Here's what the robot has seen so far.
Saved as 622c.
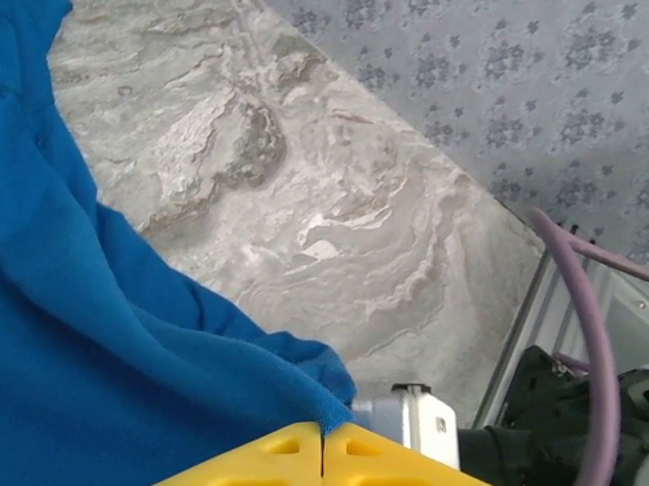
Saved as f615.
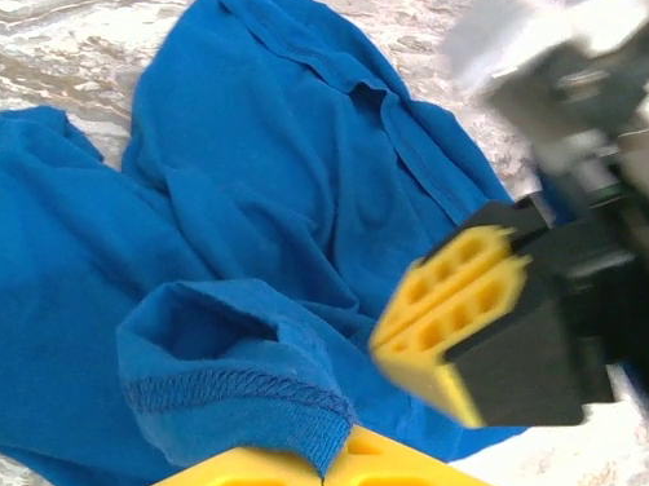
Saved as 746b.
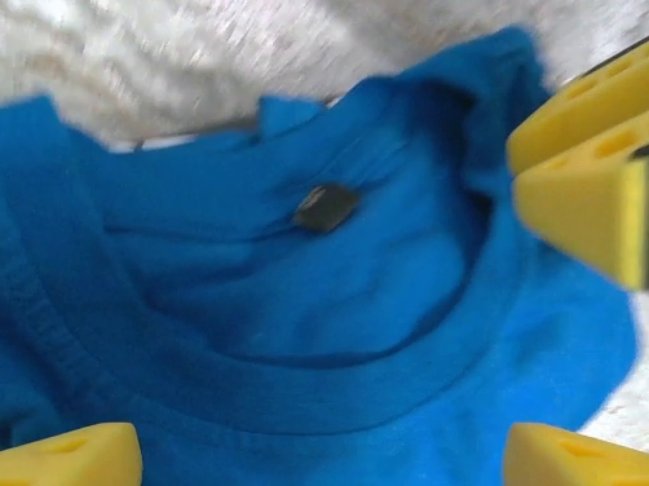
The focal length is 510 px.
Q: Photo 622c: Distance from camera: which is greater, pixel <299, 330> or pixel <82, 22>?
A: pixel <82, 22>
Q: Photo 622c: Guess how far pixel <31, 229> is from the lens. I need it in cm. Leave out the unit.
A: 32.4
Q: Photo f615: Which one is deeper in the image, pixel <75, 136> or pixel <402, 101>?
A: pixel <402, 101>
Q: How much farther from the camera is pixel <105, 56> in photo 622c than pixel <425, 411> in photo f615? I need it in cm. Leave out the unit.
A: 19.0
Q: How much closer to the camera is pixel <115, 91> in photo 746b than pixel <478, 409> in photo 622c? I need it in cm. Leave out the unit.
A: 29.6
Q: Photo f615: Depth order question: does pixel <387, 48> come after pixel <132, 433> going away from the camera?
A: yes
